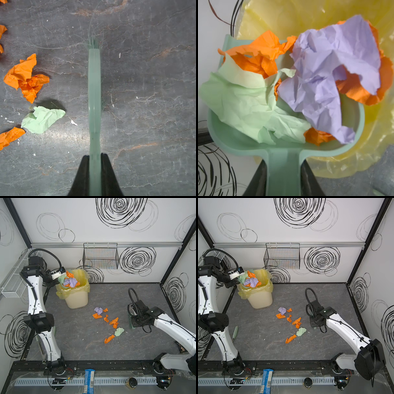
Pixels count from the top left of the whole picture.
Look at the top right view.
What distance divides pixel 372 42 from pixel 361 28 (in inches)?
0.47

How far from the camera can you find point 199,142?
13.88 inches

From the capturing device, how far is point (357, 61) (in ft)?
0.27

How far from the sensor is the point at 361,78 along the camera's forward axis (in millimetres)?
82

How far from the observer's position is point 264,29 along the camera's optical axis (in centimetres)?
19.7

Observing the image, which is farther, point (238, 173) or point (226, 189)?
point (238, 173)

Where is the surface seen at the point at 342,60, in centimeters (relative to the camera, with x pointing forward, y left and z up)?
(7.9, -3.2, 2.4)

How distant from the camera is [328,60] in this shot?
0.08 m

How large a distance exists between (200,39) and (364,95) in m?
0.37

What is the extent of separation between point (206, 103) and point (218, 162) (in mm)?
386

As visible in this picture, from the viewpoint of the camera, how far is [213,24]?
0.27 metres

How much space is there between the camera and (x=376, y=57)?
84 millimetres

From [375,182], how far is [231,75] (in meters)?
0.43

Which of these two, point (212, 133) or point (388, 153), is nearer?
point (212, 133)

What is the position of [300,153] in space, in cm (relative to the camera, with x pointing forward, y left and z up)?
(8.0, -0.3, -3.8)

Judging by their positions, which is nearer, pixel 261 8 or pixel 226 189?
pixel 261 8

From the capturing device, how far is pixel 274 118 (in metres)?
0.11

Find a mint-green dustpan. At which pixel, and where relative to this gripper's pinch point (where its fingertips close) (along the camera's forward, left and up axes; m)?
(282,171), offset (-0.017, -0.001, 0.004)
